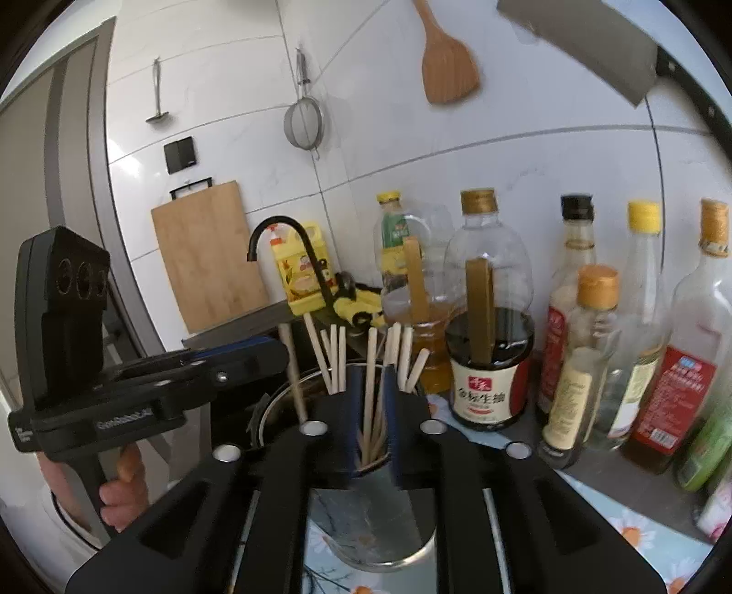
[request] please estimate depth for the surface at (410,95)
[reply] 338 millimetres
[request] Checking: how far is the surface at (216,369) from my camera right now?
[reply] 118 millimetres
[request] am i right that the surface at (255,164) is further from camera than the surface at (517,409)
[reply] yes
